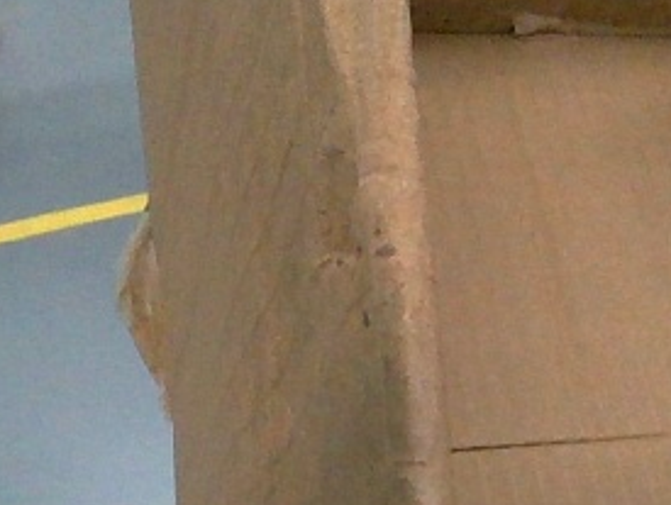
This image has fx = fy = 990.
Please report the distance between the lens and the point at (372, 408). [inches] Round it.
About 3 in
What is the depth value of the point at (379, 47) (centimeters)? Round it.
About 8 cm
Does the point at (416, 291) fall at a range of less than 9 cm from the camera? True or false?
True
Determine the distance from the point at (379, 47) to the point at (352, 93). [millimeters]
About 5 mm
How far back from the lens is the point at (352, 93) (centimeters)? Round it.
About 8 cm
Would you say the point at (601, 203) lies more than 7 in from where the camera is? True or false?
True
